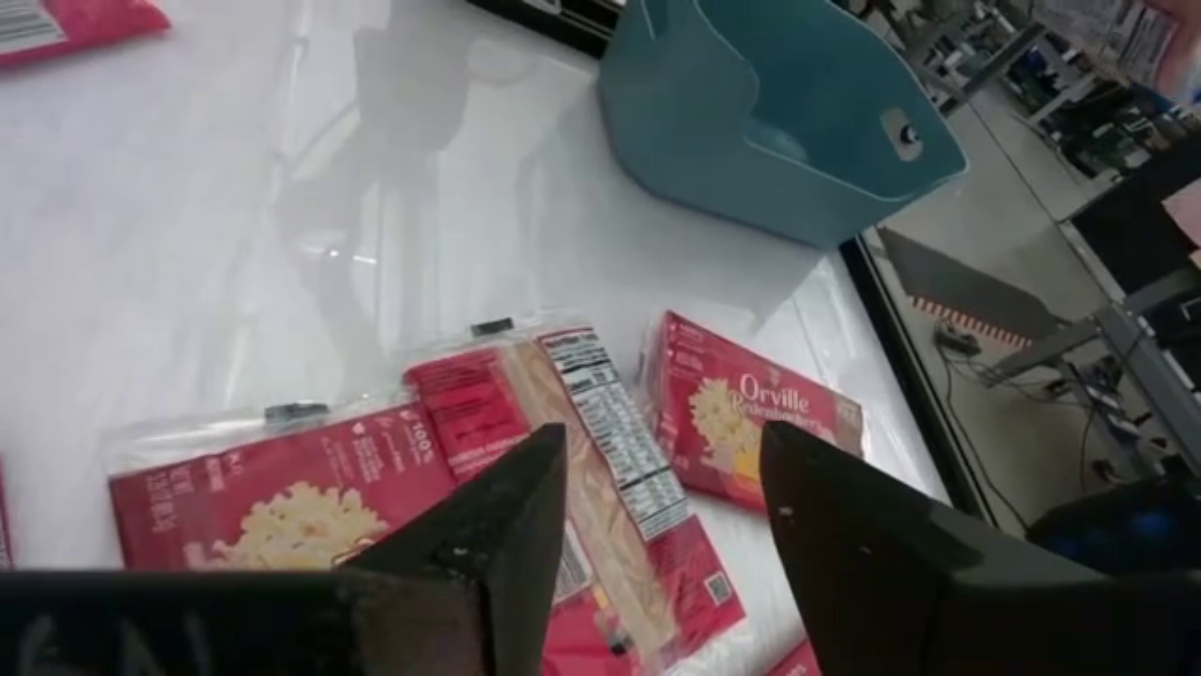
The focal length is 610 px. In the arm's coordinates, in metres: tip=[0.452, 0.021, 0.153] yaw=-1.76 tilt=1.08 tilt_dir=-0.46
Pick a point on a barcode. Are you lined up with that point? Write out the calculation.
Barcode: at (719, 584)
Where the gripper would land if lowered vertically: (439, 624)
Gap right in the picture ≈ 0.123 m
Gap up in the picture ≈ 0.030 m
Picture right, in the arm's axes = (cos(yaw), sin(yaw)) = (cos(-1.76), sin(-1.76)) = (-0.188, -0.982)
Picture up, in the arm's axes = (-sin(yaw), cos(yaw)) = (0.982, -0.188)
Move = gap right × picture right + gap up × picture up = 0.123 × (-0.188, -0.982) + 0.030 × (0.982, -0.188) = (0.006, -0.126) m
Goal = tip + move = (0.452, 0.021) + (0.006, -0.126) = (0.458, -0.105) m
Length of the move = √(0.006² + (-0.126)²) = 0.126 m
Lined up (within 0.02 m)? 0.126 ≥ 0.02, so no
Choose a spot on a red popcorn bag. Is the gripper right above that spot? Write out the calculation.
Red popcorn bag: at (723, 391)
Where the gripper would land if lowered vertically: (439, 624)
Gap right in the picture ≈ 0.137 m
Gap up in the picture ≈ 0.136 m
Picture right, in the arm's axes = (cos(yaw), sin(yaw)) = (cos(-1.76), sin(-1.76)) = (-0.188, -0.982)
Picture up, in the arm's axes = (-sin(yaw), cos(yaw)) = (0.982, -0.188)
Move = gap right × picture right + gap up × picture up = 0.137 × (-0.188, -0.982) + 0.136 × (0.982, -0.188) = (0.108, -0.160) m
Goal = tip + move = (0.452, 0.021) + (0.108, -0.160) = (0.560, -0.139) m
Length of the move = √(0.108² + (-0.160)²) = 0.193 m
Lined up (within 0.02 m)? 0.193 ≥ 0.02, so no
